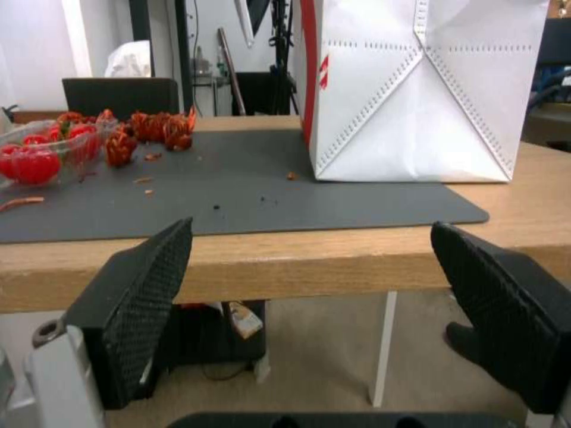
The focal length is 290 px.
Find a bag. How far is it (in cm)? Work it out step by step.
Position in the image: (416, 88)
Opposite edges: (315, 91), (530, 91)
Size in pixels = 530 − 315 = 215 px
Actual size ≈ 20.1 cm
Depth = focal length × actual size / size in pixels = 290 × 20.1 / 215 = 27.1 cm
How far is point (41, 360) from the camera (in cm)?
6.1
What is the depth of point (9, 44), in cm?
67.7
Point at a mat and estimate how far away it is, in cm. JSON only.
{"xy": [238, 190], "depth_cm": 27.2}
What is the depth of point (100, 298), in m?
0.07
